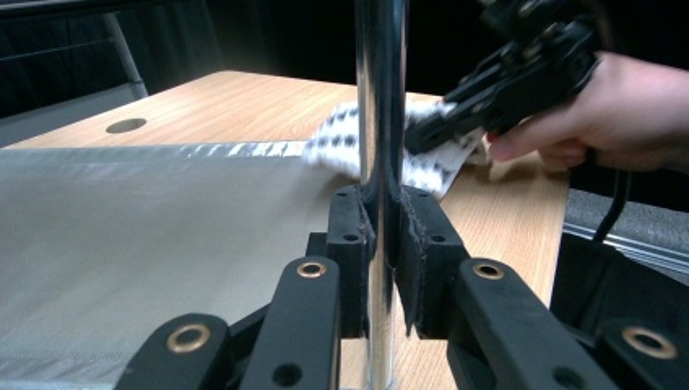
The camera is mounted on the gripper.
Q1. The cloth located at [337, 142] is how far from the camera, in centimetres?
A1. Somewhere near 28.1 cm.

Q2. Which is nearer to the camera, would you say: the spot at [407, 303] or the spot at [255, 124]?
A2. the spot at [407, 303]

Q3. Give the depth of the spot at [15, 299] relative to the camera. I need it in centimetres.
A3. The depth is 23.0 cm.

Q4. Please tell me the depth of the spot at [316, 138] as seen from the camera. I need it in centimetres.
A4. I'd say 28.9 cm.

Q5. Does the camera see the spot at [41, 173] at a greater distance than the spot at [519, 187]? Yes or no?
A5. yes

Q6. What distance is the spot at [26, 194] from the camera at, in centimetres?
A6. I'd estimate 34.1 cm.

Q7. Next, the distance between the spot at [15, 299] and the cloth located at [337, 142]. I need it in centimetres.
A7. Roughly 24.2 cm in a straight line.

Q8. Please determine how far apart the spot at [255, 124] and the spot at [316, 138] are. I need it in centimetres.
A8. It comes to 18.3 cm.

